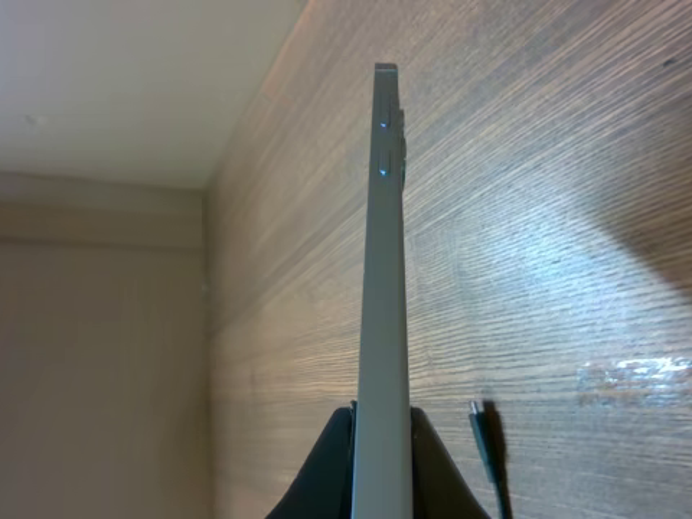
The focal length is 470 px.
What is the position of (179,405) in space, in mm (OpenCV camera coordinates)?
(-272, 241, 790)

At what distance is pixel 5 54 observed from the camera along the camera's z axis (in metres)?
0.51

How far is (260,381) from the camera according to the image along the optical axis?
562 millimetres

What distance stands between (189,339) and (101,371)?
13.6 centimetres

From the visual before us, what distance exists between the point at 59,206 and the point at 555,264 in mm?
802

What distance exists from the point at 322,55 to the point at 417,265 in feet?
0.81

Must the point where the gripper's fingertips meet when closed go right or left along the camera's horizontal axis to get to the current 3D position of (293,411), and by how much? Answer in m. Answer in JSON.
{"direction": "left", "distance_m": 0.058}

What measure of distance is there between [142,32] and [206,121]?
0.591 feet

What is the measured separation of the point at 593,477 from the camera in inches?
7.18

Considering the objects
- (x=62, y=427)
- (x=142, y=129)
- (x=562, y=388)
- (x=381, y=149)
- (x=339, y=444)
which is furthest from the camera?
(x=62, y=427)

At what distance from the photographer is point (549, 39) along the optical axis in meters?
0.21

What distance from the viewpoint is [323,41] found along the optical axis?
43.0cm

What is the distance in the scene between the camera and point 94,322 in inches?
30.24

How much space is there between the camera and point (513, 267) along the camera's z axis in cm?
22.3

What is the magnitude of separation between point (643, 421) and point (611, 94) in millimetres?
128

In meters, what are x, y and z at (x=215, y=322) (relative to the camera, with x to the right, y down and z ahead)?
(-0.208, 0.101, 0.771)

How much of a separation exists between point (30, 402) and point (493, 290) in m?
0.74

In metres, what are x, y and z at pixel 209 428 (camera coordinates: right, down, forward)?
(-0.224, 0.281, 0.793)

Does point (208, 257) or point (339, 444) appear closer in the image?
point (339, 444)

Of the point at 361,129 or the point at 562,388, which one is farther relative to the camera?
the point at 361,129

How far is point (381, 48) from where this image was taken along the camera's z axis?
339mm

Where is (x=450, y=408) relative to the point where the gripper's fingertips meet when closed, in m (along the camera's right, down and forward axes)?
(0.052, 0.050, 0.167)

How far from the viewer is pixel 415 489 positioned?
0.07 m

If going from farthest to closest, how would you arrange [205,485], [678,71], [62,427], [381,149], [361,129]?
[205,485]
[62,427]
[361,129]
[678,71]
[381,149]

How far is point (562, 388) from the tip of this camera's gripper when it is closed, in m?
0.14

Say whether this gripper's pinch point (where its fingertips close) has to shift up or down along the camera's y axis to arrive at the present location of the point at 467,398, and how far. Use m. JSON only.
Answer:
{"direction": "down", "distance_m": 0.041}

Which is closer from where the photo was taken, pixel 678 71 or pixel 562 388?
pixel 678 71
